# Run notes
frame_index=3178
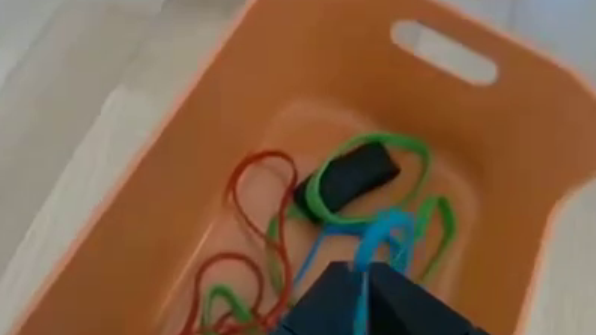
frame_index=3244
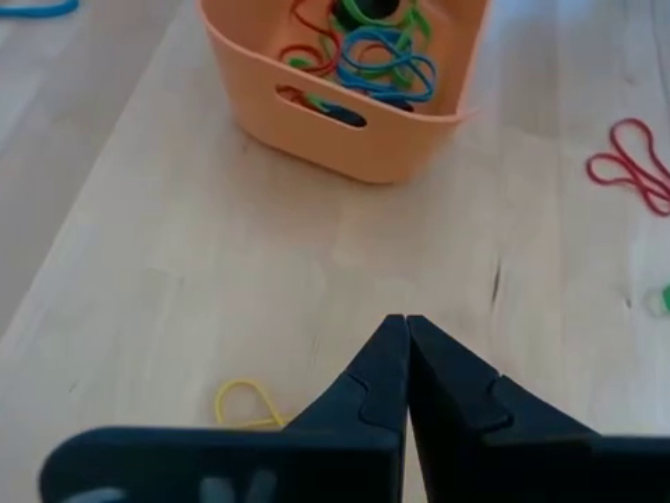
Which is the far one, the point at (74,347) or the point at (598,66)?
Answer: point at (598,66)
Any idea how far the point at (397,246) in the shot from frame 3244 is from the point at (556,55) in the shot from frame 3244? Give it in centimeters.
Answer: 22.9
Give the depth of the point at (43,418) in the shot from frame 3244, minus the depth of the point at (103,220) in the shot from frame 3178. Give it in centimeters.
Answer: 6.1
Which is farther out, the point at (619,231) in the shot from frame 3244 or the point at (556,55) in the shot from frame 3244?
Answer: point at (556,55) in the shot from frame 3244
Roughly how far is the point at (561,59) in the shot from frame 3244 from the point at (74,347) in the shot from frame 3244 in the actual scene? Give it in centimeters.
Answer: 38.8
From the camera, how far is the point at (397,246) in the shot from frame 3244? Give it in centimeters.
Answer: 26.1
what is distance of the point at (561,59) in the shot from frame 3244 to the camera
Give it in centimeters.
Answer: 35.4
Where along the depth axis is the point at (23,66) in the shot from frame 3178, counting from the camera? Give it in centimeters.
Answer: 24.1
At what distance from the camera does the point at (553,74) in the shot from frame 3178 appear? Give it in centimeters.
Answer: 18.7
